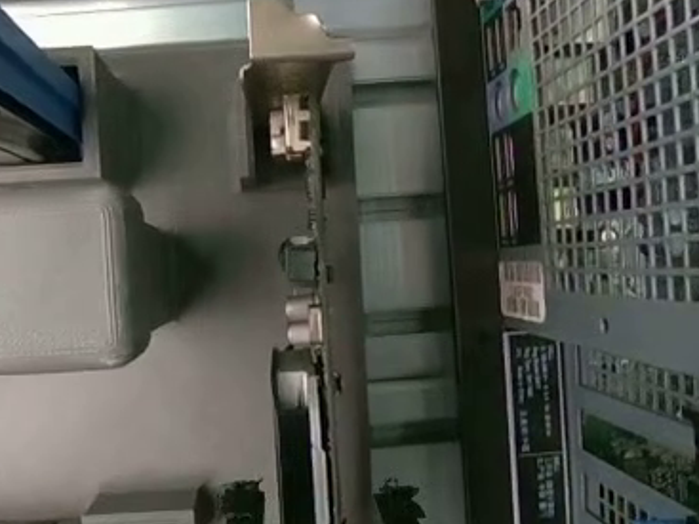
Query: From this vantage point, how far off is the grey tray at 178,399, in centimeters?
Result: Its depth is about 24.6 centimeters.
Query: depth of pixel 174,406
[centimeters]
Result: 24.6 centimeters, roughly.
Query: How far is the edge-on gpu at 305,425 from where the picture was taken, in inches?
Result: 7.1 inches, roughly.
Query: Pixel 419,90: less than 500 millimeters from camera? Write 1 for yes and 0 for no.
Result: 1
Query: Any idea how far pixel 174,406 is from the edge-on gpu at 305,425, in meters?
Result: It's about 0.083 meters.
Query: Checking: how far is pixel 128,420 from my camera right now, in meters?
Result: It's roughly 0.244 meters from the lens.
